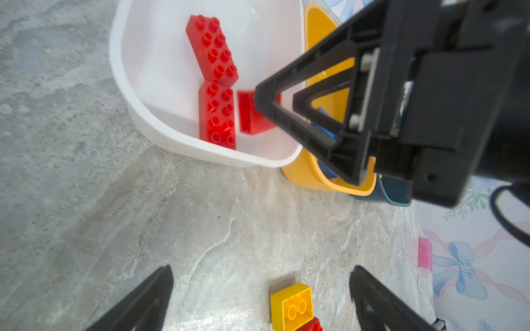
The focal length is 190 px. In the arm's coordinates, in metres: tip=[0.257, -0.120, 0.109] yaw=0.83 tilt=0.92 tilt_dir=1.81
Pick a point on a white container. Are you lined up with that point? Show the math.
White container: at (159, 78)
Spot straight below the gripper: (195, 252)
Gap right in the image ~ -0.048 m
Gap up in the image ~ 0.149 m
Image right, in the arm's axes = (cos(yaw), sin(yaw)) = (cos(0.83), sin(0.83)) = (0.675, 0.738)
Image up, in the arm's axes = (-sin(yaw), cos(yaw)) = (-0.738, 0.675)
Move = gap right * image right + gap up * image up = -0.048 * (0.675, 0.738) + 0.149 * (-0.738, 0.675) = (-0.142, 0.065) m
Goal = tip + move = (0.257, -0.120) + (-0.142, 0.065) = (0.115, -0.055) m
Distance to move = sqrt((-0.142)**2 + 0.065**2) = 0.156 m
Lined up (within 0.02 m)? 0.156 >= 0.02, so no
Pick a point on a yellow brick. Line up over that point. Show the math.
Yellow brick: at (291, 302)
Spot straight below the gripper: (195, 252)
Gap right in the image ~ 0.103 m
Gap up in the image ~ -0.055 m
Image right, in the arm's axes = (cos(yaw), sin(yaw)) = (cos(0.83), sin(0.83)) = (0.675, 0.738)
Image up, in the arm's axes = (-sin(yaw), cos(yaw)) = (-0.738, 0.675)
Move = gap right * image right + gap up * image up = 0.103 * (0.675, 0.738) + (-0.055) * (-0.738, 0.675) = (0.110, 0.039) m
Goal = tip + move = (0.257, -0.120) + (0.110, 0.039) = (0.367, -0.081) m
Distance to move = sqrt(0.110**2 + 0.039**2) = 0.117 m
Lined up before the move (within 0.02 m)? 0.117 >= 0.02, so no
